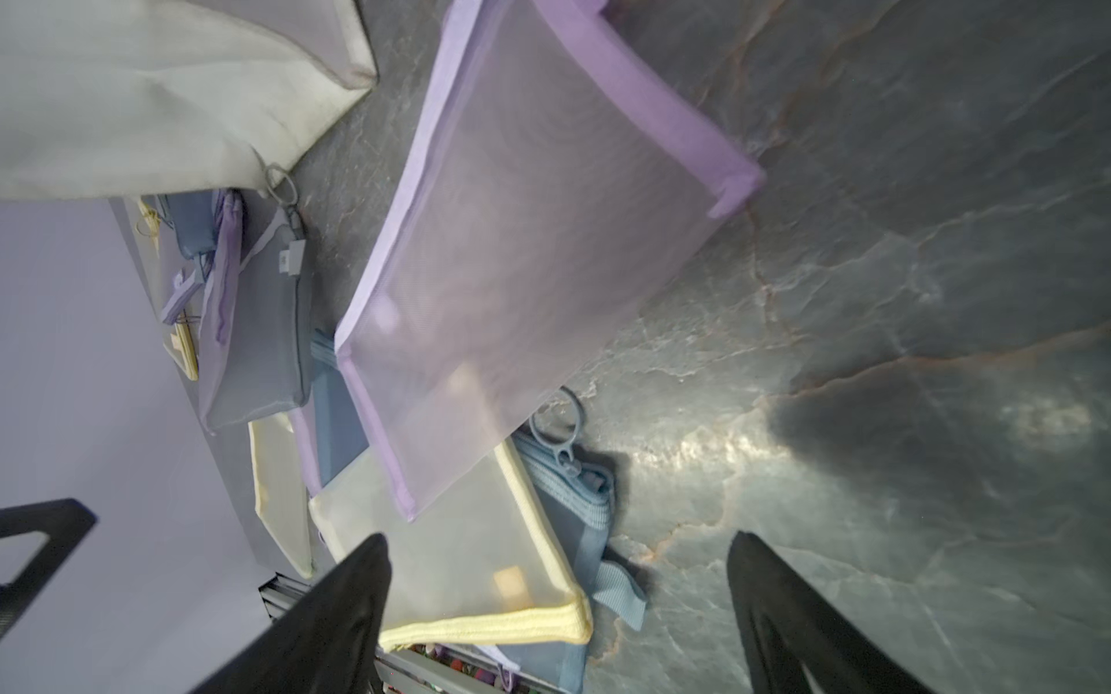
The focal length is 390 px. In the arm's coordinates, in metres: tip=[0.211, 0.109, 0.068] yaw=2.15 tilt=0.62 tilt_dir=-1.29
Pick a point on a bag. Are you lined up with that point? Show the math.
Bag: at (573, 181)
Going straight down, the gripper lands at: (652, 444)
Gap right in the image ≈ -0.035 m
Gap up in the image ≈ 0.085 m
Image right, in the arm's axes = (cos(yaw), sin(yaw)) = (cos(2.15), sin(2.15)) = (-0.547, 0.837)
Image up, in the arm's axes = (-sin(yaw), cos(yaw)) = (-0.837, -0.547)
Move = gap right × image right + gap up × image up = -0.035 × (-0.547, 0.837) + 0.085 × (-0.837, -0.547) = (-0.052, -0.076) m
Goal = tip + move = (0.211, 0.109) + (-0.052, -0.076) = (0.159, 0.033) m
Length of the move = √((-0.052)² + (-0.076)²) = 0.092 m
Lined up (within 0.02 m)? 0.092 ≥ 0.02, so no
